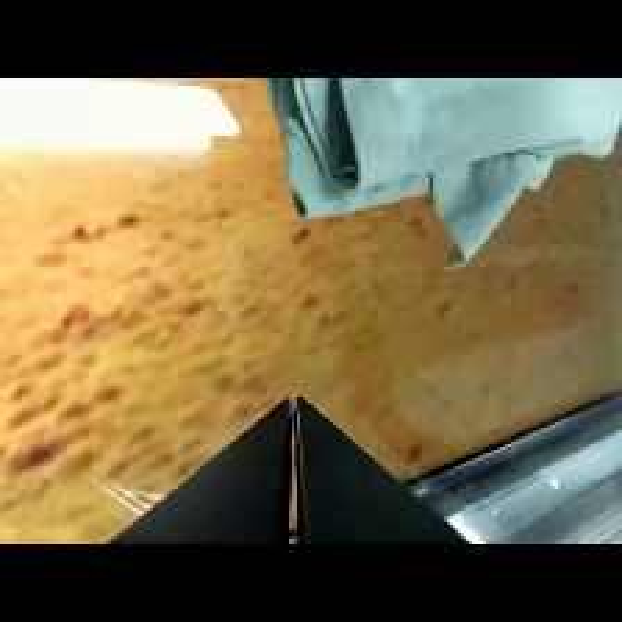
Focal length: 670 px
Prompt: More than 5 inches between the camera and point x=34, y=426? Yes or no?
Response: Yes.

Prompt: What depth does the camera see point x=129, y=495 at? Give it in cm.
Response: Approximately 34.5 centimeters.

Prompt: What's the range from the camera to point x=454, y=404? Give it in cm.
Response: Approximately 50.9 centimeters.

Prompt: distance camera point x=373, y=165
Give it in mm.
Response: Approximately 369 millimeters.

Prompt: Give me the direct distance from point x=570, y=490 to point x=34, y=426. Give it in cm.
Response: Approximately 48.0 centimeters.

